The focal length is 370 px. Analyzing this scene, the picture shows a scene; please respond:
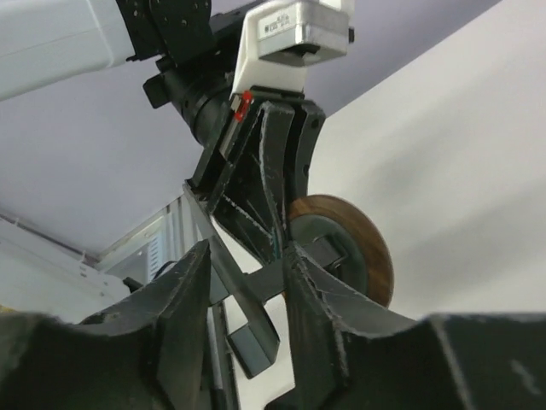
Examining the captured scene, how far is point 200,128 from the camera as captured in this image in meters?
0.277

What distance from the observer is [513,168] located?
15.52 inches

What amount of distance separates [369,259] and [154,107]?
0.734 ft

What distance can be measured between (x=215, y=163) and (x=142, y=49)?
0.095 metres

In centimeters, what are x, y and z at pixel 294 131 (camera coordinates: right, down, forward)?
(1.4, -5.0, 25.2)

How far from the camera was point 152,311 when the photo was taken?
0.077m

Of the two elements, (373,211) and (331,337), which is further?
(373,211)

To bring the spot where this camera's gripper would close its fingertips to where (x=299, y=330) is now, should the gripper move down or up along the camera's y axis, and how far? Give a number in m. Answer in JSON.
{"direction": "down", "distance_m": 0.018}

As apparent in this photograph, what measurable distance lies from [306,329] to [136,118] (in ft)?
1.816

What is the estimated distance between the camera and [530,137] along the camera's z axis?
0.400 metres

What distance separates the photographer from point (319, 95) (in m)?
0.614

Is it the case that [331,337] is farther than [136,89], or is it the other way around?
[136,89]

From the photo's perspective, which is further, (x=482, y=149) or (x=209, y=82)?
(x=482, y=149)

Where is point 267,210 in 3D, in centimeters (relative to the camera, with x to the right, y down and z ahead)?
(-0.4, 0.4, 25.5)

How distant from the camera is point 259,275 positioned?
0.205 meters

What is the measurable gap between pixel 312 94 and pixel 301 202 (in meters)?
0.406

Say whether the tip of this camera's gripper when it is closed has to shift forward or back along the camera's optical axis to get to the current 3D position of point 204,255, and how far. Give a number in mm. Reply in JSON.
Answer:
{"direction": "back", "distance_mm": 24}

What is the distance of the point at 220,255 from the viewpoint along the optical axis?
20.8 cm

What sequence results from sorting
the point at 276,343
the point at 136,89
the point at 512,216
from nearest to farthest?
1. the point at 276,343
2. the point at 512,216
3. the point at 136,89

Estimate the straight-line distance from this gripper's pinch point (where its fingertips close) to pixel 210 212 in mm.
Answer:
129

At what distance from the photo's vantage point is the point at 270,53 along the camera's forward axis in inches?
8.46

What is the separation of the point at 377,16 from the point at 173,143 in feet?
1.220

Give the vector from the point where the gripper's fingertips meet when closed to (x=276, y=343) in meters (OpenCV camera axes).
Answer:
(0.013, 0.055, 0.044)

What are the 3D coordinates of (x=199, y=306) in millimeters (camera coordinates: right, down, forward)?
(-23, 31, 113)

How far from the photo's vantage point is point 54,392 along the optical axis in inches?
1.47

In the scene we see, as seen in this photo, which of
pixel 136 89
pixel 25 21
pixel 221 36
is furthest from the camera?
pixel 136 89

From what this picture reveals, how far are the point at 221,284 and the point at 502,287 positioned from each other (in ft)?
0.912
